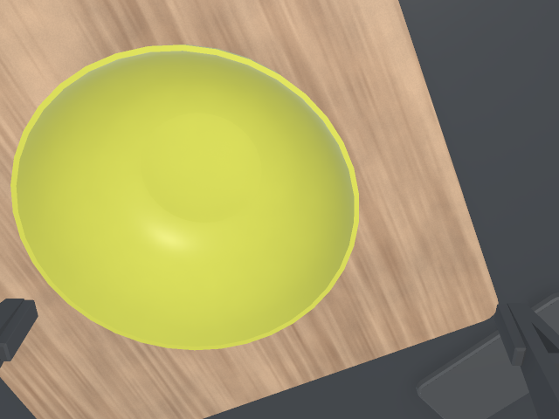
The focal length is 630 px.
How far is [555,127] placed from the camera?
41.1cm

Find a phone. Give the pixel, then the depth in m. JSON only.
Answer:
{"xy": [490, 368], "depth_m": 0.498}

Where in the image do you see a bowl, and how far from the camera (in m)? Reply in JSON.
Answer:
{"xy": [185, 197], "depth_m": 0.429}

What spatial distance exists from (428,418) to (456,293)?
0.432 ft

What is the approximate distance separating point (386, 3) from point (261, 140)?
0.377ft

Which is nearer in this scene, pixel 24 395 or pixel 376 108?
pixel 376 108

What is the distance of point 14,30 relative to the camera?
0.381 meters

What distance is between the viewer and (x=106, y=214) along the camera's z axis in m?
0.419

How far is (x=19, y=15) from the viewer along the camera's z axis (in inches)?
14.84

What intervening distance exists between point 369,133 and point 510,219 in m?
0.125

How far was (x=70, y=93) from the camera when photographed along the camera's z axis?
344 mm

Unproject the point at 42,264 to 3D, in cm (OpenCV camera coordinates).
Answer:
(-14.0, 3.3, 37.8)

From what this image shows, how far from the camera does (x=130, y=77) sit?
0.365 m

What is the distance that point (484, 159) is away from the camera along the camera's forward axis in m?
0.421

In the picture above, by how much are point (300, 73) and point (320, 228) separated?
9.9 cm

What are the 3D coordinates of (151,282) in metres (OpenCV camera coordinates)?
(-0.086, 0.049, 0.428)

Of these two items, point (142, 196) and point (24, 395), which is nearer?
point (142, 196)

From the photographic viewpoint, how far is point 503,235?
0.449 metres

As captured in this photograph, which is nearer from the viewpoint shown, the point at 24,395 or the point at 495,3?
the point at 495,3
